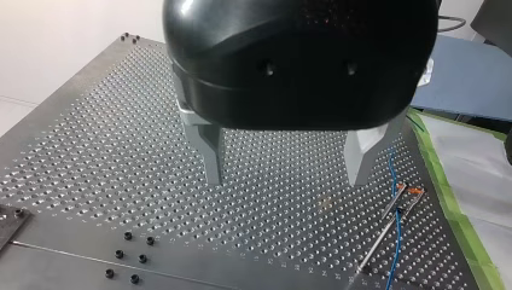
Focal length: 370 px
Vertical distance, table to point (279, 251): 0 millimeters
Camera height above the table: 414 millimeters
